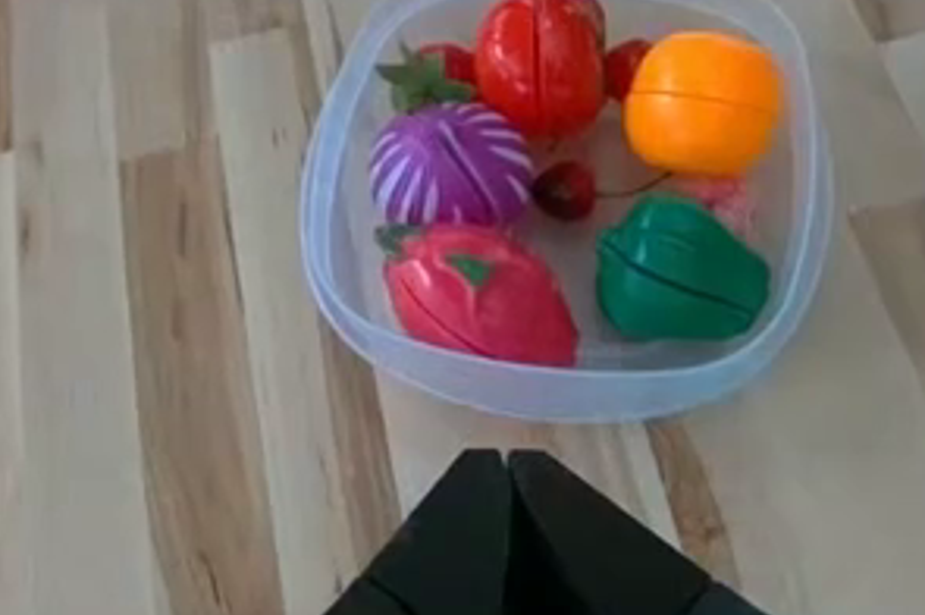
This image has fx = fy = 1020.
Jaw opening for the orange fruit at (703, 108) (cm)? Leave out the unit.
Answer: 5.2
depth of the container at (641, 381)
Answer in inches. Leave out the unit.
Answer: 13.2
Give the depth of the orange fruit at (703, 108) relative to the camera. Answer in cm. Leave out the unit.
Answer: 33.7
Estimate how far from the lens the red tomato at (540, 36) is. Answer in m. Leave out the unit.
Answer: 0.354
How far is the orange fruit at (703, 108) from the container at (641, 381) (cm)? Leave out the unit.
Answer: 9.3
